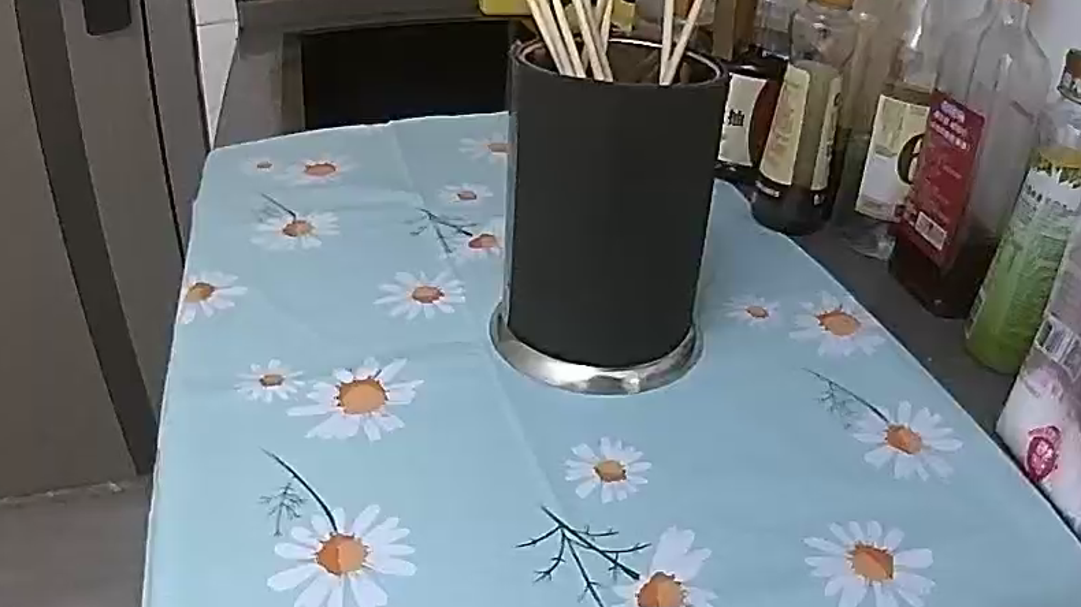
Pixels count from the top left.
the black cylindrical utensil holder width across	9.7cm
